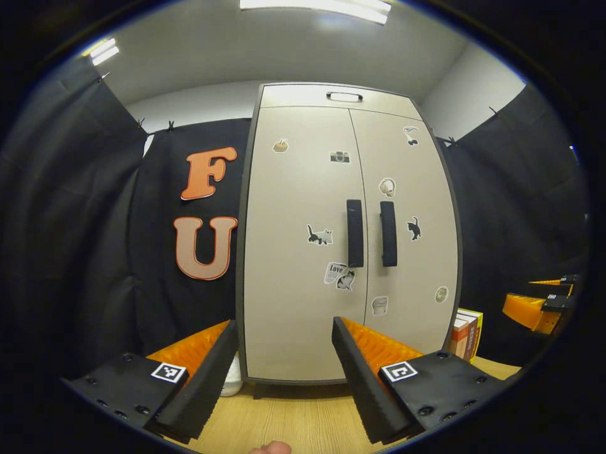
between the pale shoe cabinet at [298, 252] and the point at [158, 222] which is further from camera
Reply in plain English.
Of the pair the pale shoe cabinet at [298, 252] and the point at [158, 222], the one farther out is the point at [158, 222].
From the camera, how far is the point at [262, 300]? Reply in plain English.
In camera coordinates, the point at [262, 300] has a depth of 370 millimetres.
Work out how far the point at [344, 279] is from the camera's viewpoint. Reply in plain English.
The picture puts the point at [344, 279] at a depth of 379 millimetres.
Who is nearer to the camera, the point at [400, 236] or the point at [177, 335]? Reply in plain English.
Measured from the camera, the closer of the point at [400, 236] and the point at [177, 335] is the point at [400, 236].
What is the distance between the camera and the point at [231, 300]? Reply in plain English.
From the look of it, the point at [231, 300] is 805 millimetres from the camera.
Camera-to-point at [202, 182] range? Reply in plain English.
The depth of the point at [202, 182] is 858 millimetres.
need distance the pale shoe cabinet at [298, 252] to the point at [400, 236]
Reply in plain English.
The actual distance between the pale shoe cabinet at [298, 252] and the point at [400, 236] is close to 220 millimetres.
